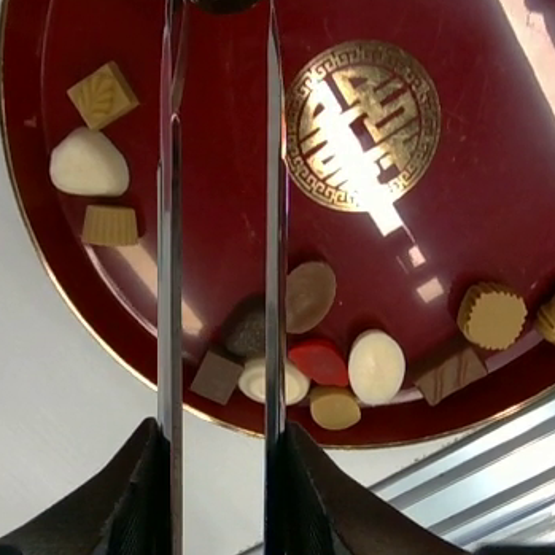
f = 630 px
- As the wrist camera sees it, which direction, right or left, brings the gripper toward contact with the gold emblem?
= right
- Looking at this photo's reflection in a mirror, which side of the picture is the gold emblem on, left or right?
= left
